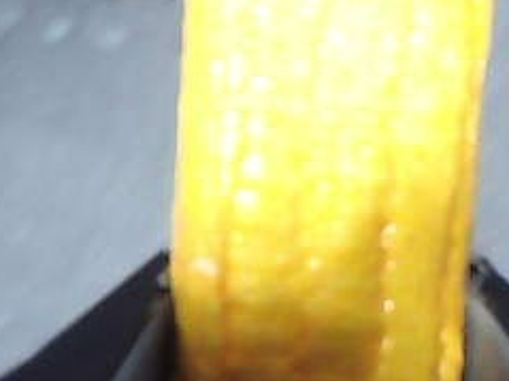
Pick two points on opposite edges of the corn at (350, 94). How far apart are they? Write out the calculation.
True size ≈ 3.3 cm
Endpoints: (183, 86), (480, 101)
Size in pixels = √((480 − 183)² + (101 − 86)²) = 297 px
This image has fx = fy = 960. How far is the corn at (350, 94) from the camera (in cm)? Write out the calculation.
Depth = focal length × true size / size in pixels = 960 × 3.3 / 297 = 10.7 cm
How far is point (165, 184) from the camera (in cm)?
38.9
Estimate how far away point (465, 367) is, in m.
0.113
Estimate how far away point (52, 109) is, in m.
0.402
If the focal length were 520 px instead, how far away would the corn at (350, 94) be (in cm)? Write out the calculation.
Depth = focal length × true size / size in pixels = 520 × 3.3 / 297 = 5.8 cm
